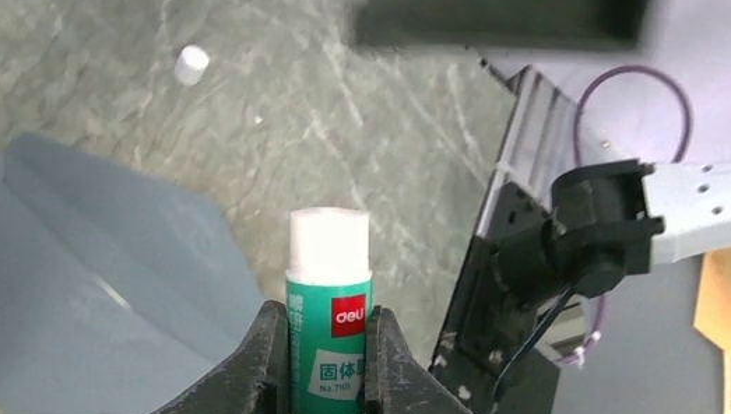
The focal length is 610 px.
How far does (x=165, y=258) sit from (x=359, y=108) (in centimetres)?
23.2

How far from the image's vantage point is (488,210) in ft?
1.889

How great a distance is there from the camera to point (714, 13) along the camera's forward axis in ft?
1.999

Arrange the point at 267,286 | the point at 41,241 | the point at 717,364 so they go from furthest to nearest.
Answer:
the point at 717,364
the point at 267,286
the point at 41,241

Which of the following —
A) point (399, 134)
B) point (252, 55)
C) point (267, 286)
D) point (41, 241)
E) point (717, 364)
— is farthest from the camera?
point (717, 364)

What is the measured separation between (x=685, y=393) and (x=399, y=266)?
0.376 m

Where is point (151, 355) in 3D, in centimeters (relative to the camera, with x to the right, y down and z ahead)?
(-12.7, 8.9, 35.3)

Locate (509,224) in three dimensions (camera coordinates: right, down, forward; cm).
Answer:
(13.7, 1.7, 57.5)

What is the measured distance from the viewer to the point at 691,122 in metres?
0.700

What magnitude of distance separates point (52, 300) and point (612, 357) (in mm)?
498

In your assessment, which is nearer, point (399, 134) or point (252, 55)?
point (252, 55)

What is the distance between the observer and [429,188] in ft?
1.791

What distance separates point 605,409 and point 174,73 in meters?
0.473

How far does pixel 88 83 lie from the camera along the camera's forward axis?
1.337 feet

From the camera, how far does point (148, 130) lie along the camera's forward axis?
0.416 m

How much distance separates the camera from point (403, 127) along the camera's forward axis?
0.561m

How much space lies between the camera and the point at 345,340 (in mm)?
126

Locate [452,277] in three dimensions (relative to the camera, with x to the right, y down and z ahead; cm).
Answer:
(7.4, 6.1, 51.6)

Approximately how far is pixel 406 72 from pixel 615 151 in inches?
12.73

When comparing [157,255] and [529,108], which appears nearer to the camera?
[157,255]

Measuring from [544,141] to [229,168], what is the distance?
15.13 inches

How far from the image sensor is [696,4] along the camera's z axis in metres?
0.610
